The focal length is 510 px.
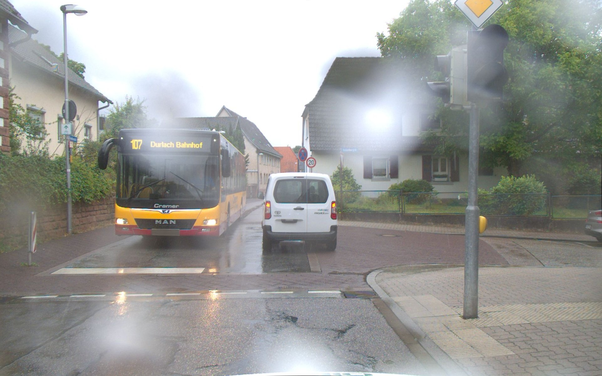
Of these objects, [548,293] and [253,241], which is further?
[253,241]

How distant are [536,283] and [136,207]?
8850 millimetres

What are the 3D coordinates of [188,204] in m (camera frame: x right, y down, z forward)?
(-2.84, 0.45, 12.23)

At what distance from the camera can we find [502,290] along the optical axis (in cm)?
731

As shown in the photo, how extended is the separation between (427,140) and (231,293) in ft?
80.5

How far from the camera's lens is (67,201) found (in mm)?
14431

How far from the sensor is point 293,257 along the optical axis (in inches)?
448

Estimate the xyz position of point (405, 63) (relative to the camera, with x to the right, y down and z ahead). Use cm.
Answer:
(120, -139, 607)

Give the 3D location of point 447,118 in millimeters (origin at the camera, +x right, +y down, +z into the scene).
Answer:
(6683, -2991, 23861)

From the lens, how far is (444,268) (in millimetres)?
10242

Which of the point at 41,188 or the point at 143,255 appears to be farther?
the point at 41,188

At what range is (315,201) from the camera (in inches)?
459

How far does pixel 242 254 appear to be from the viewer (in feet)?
38.0

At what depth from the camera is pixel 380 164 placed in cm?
3025

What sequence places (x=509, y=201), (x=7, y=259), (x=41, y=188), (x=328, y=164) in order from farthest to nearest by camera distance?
(x=328, y=164)
(x=509, y=201)
(x=41, y=188)
(x=7, y=259)

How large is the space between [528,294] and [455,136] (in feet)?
68.4

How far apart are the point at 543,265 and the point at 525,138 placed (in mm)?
15193

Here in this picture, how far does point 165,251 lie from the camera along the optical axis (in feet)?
40.1

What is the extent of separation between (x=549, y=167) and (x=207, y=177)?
21515 mm

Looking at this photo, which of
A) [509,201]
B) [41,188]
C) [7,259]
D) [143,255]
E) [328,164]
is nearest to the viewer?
[7,259]

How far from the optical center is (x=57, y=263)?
1023 centimetres

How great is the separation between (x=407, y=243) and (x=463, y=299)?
7.12 metres

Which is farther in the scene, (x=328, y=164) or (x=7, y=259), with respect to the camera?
(x=328, y=164)
